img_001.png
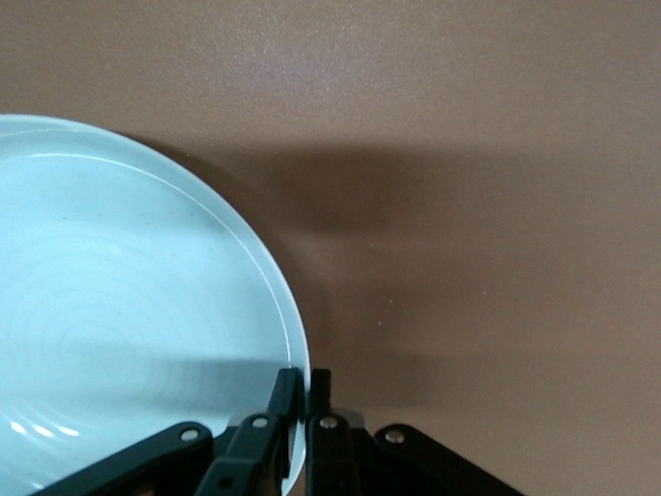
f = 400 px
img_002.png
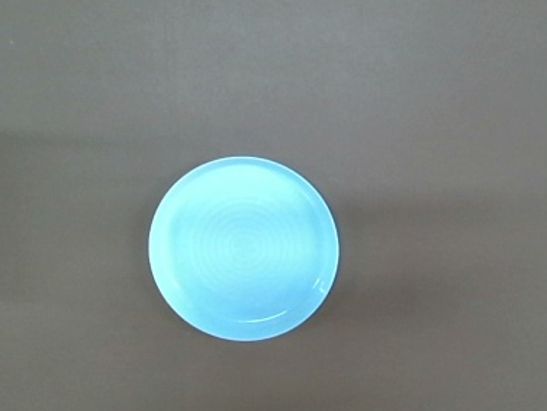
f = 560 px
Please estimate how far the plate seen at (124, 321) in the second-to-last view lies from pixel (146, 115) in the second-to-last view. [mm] 78
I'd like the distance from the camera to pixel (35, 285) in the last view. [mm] 582
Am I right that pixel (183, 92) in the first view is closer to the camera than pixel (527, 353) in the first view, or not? Yes.
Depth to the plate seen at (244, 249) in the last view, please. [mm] 564
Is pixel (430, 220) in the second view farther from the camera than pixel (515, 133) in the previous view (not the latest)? Yes.
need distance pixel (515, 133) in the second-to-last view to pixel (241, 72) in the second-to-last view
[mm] 97
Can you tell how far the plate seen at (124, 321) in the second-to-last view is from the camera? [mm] 154
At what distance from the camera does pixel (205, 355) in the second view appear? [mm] 587
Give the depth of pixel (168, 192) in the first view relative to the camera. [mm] 139
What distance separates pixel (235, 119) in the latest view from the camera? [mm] 546
